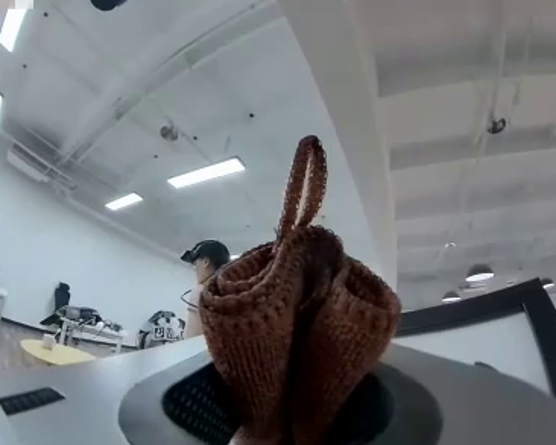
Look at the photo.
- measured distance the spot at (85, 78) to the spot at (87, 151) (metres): 1.786
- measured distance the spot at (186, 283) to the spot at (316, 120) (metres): 6.543
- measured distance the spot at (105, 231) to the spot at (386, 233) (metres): 6.472
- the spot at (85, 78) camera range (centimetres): 224.1
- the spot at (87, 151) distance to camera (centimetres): 355.9
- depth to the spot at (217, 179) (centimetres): 449.0
